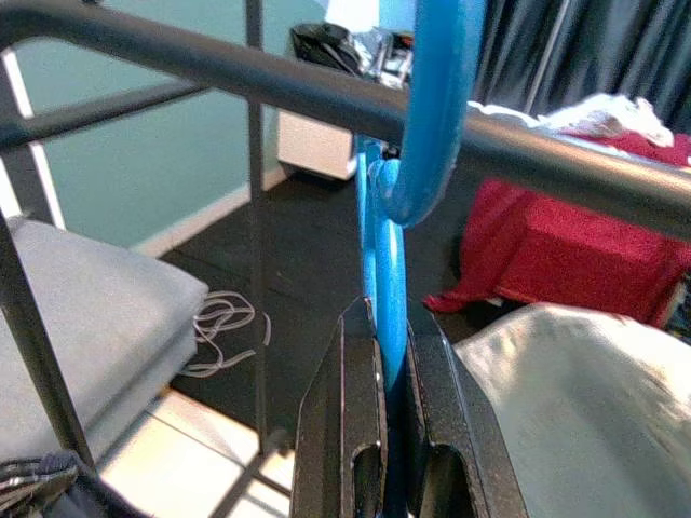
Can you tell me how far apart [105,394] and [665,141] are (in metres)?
1.740

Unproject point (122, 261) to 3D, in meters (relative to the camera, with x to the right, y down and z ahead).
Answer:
(-0.457, 0.021, 0.902)

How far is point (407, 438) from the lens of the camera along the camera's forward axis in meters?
0.072

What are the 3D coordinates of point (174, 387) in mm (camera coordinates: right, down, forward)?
(-424, 345, 1093)

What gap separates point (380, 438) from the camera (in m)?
0.064

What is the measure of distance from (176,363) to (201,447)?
0.207 m

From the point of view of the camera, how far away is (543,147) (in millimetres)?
138

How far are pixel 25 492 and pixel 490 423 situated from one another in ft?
0.807

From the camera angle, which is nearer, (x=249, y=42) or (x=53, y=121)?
(x=53, y=121)

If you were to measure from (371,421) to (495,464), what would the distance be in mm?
19

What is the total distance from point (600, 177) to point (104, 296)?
86.5cm

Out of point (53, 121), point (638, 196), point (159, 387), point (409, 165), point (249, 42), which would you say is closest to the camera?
point (409, 165)

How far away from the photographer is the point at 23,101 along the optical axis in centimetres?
96.1

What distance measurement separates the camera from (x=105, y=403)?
2.313ft

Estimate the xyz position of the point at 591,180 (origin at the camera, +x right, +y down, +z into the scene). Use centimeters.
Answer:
(7.8, -2.2, 13.5)

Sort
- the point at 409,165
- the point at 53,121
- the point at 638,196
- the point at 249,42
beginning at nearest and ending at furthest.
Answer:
the point at 409,165, the point at 638,196, the point at 53,121, the point at 249,42

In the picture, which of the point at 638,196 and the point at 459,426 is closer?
the point at 459,426

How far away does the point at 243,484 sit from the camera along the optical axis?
0.782 metres

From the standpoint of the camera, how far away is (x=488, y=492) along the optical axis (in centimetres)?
6.1

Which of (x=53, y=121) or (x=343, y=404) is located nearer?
(x=343, y=404)

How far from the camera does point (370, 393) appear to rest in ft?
0.229

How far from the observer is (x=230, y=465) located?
947 millimetres

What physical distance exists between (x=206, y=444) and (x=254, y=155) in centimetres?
72.4
